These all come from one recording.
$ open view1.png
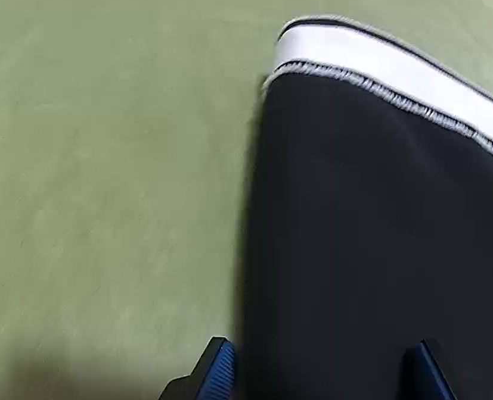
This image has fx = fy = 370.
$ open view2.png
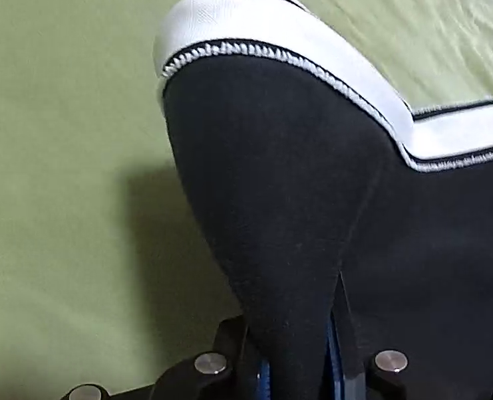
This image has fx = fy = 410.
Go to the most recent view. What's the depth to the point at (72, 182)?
218 mm
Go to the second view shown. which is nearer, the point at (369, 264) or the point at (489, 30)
the point at (369, 264)
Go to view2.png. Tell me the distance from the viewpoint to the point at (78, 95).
246 mm
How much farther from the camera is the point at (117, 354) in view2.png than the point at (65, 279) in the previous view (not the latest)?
66 mm
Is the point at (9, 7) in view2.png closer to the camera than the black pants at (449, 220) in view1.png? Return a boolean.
false
